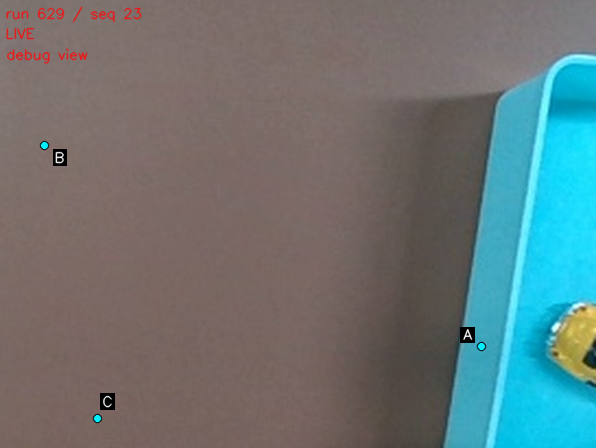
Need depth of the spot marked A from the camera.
19.7 inches

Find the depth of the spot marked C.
21.0 inches

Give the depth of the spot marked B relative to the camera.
20.4 inches

